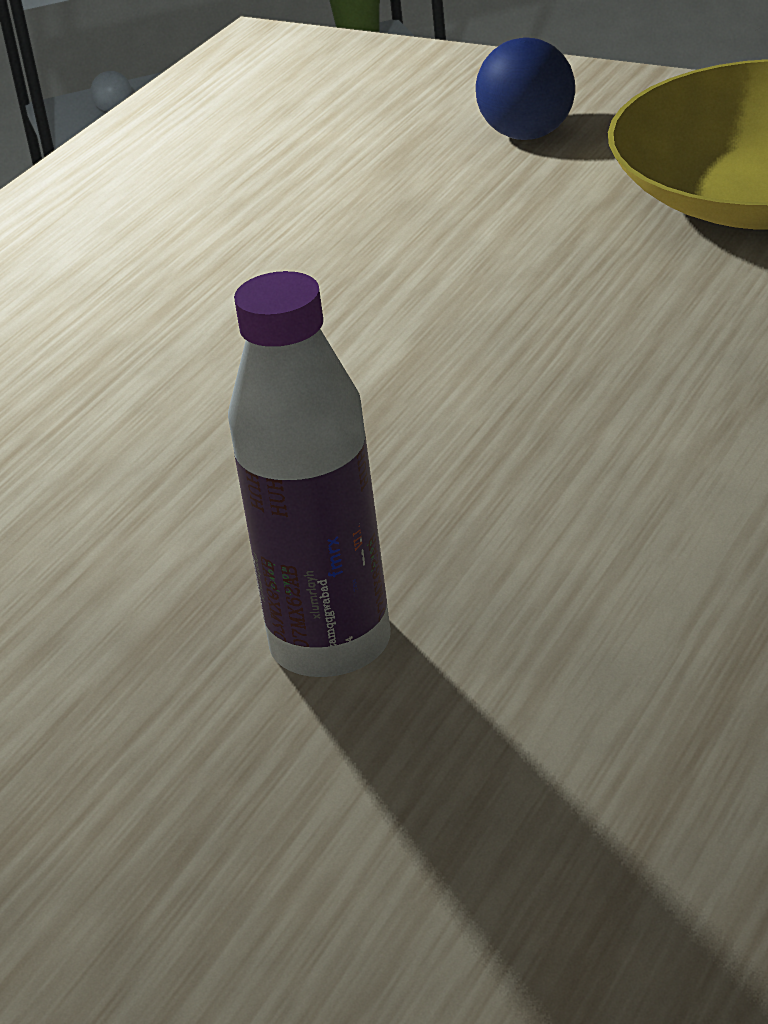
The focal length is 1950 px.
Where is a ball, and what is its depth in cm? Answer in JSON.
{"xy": [525, 88], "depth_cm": 107.9}
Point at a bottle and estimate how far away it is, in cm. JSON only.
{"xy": [305, 483], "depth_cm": 70.0}
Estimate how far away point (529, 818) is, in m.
0.681
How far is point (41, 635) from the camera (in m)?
0.793
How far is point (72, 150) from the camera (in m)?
1.170
